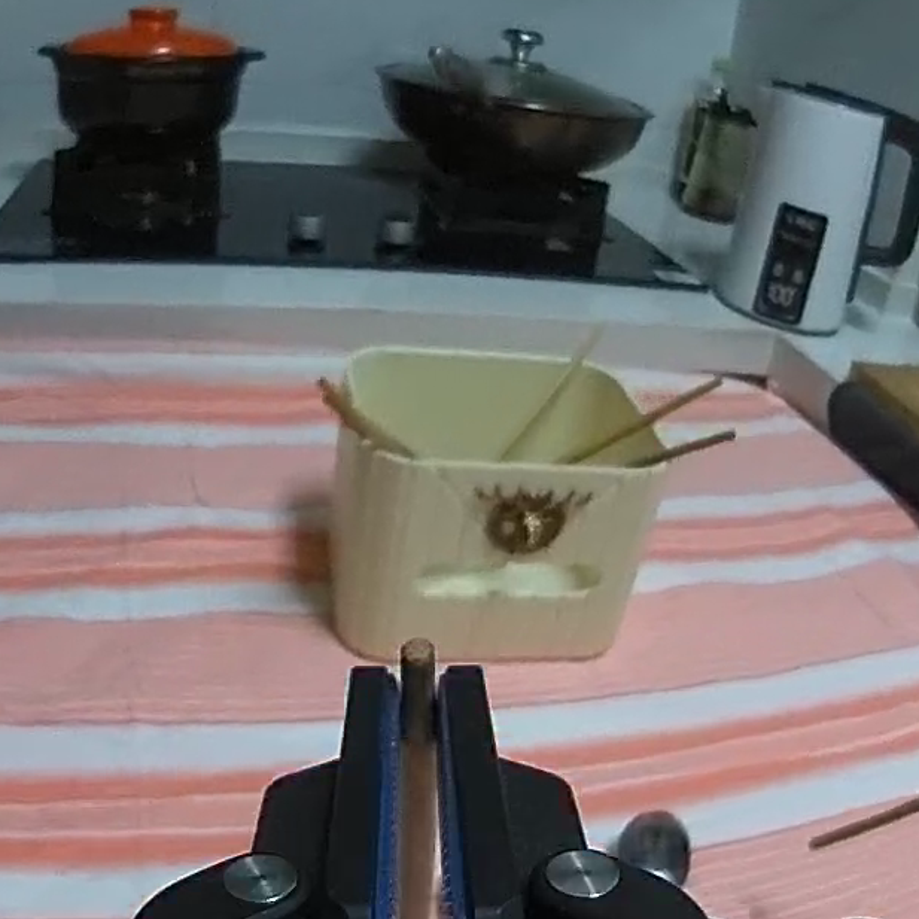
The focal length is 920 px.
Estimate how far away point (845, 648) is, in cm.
52.4
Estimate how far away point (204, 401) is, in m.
0.698
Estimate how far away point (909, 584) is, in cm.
58.1
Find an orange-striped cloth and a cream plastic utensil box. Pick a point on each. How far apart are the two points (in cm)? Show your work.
Orange-striped cloth: at (6, 647), depth ≈ 44.5 cm
Cream plastic utensil box: at (477, 553), depth ≈ 45.1 cm
Gap across the image ≈ 25.0 cm
Depth gap = 45.1 - 44.5 = 0.6 cm
Distance = √(gap across the image² + depth gap²) = √(25.0² + 0.6²) = 25.0 cm
